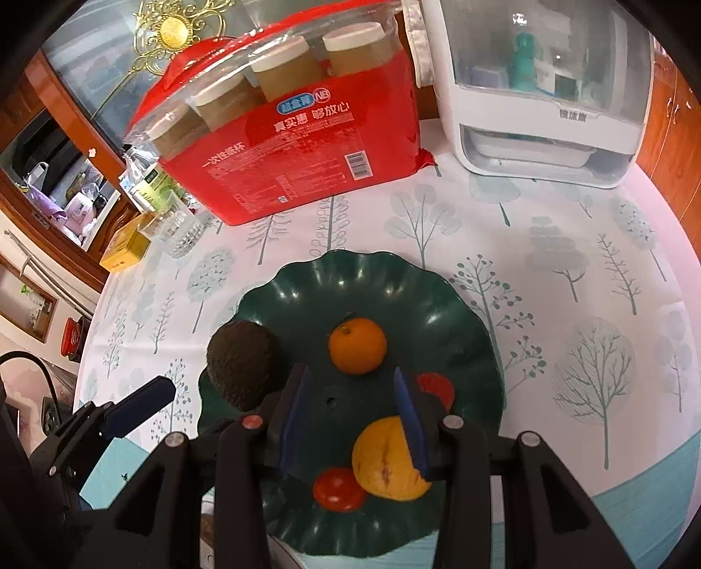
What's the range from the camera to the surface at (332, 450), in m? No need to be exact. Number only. 0.17
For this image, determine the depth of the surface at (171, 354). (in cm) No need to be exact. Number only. 27
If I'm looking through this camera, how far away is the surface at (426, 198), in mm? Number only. 266
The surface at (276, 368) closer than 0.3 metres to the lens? Yes.
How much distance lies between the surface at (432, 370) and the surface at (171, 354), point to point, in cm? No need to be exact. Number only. 30
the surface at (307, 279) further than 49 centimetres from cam No.
